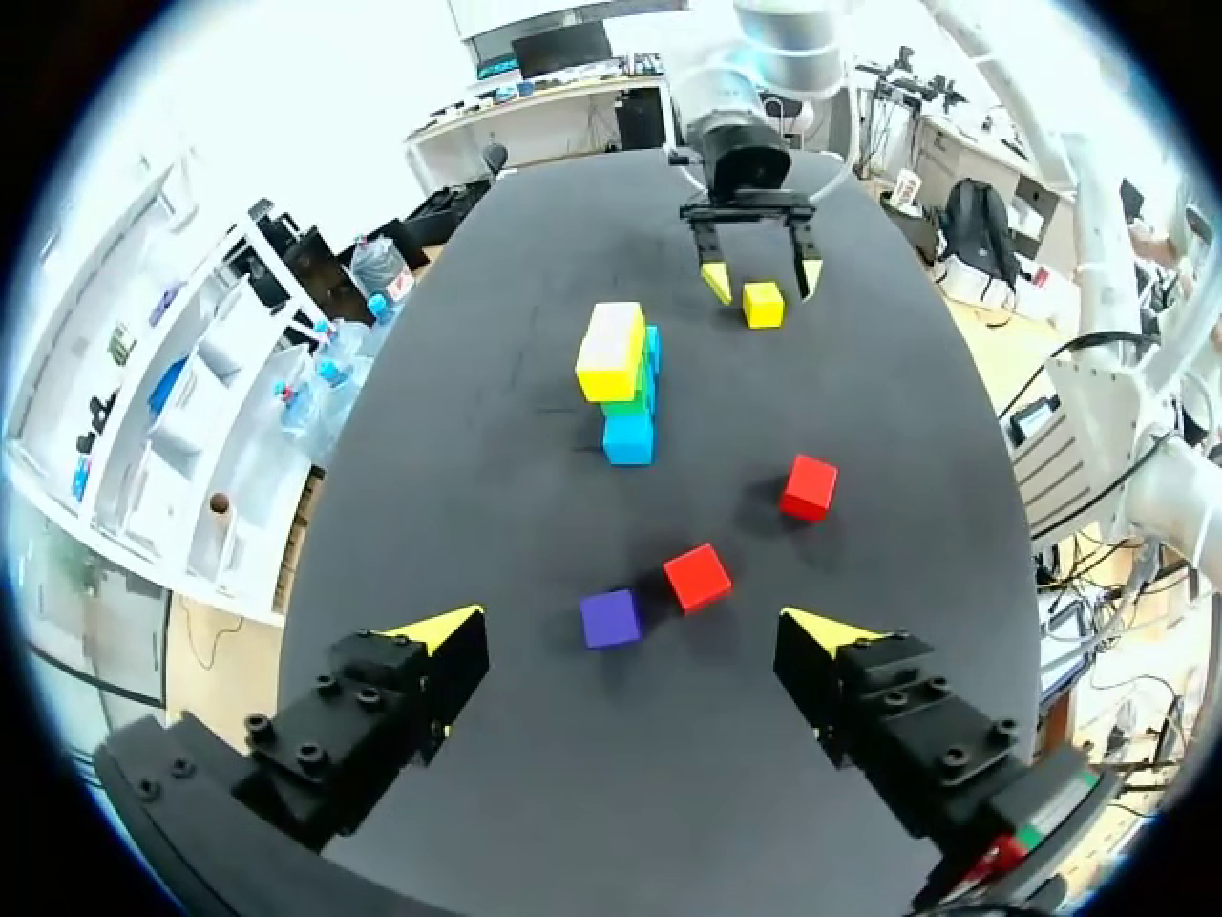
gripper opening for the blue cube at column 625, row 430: 1.3 inches
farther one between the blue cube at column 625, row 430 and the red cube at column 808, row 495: the blue cube
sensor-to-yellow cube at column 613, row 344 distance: 9.2 inches
